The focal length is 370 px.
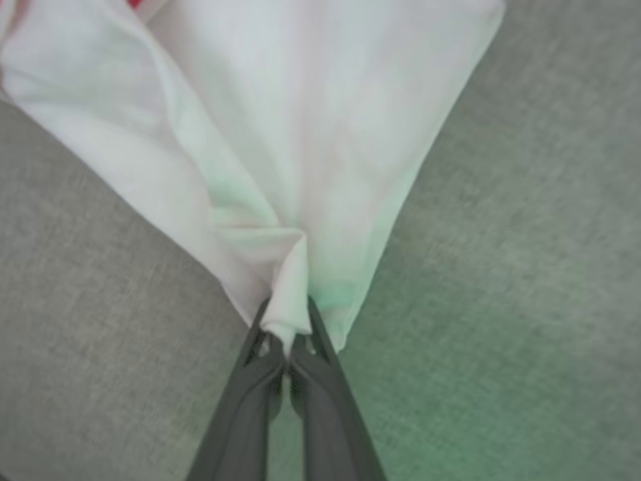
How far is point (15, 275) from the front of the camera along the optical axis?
0.319 ft

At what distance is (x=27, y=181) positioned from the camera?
0.313 feet

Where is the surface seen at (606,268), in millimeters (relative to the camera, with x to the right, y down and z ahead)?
(69, 7, 97)

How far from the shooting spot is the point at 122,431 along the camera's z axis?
100 mm

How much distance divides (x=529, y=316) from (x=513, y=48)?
6.3 cm

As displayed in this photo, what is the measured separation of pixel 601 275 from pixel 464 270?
33 mm

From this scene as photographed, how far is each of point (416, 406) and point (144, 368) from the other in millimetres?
74

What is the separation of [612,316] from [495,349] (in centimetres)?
3.0

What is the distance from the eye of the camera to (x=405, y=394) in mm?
97

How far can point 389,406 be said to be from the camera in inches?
3.80

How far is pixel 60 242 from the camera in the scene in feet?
0.32

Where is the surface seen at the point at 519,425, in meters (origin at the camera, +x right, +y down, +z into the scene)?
(0.050, 0.047, 0.099)

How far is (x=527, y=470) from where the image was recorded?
0.10 meters

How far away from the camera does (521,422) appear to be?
0.326ft
